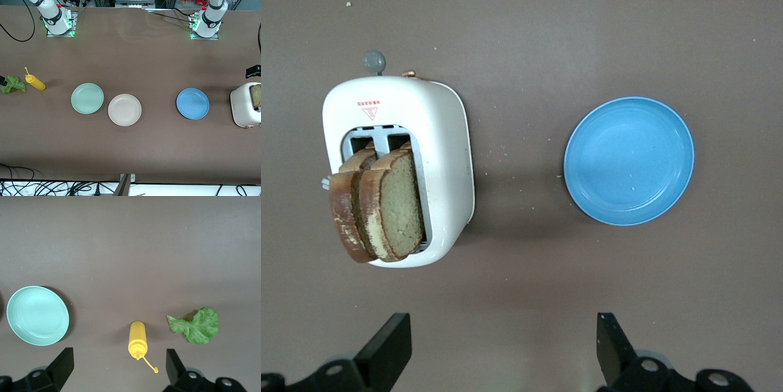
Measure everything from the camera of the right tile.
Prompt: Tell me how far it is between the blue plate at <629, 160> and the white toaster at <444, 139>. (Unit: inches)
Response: 11.5

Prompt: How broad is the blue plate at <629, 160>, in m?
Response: 0.200

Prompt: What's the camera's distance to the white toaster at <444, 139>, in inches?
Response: 14.1

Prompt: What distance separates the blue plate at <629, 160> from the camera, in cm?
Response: 49.8

